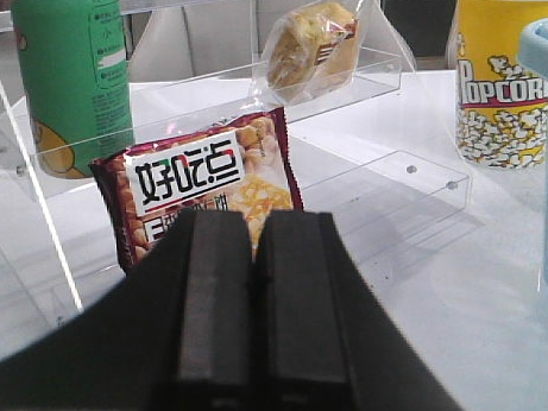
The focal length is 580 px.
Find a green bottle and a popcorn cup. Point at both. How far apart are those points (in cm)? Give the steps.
Green bottle: pixel (71, 29), depth ≈ 35.1 cm
Popcorn cup: pixel (504, 70), depth ≈ 56.2 cm
Gap across the image ≈ 34.9 cm
Depth gap = 56.2 − 35.1 = 21.1 cm
Straight-line distance = √(gap across the image² + depth gap²) = √(34.9² + 21.1²) = 40.8 cm
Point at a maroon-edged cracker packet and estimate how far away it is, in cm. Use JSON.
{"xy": [201, 182], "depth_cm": 37.3}
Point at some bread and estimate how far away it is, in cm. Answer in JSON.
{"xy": [314, 48], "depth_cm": 46.8}
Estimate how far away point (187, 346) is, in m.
0.075
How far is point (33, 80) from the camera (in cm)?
36.5
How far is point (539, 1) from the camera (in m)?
0.528
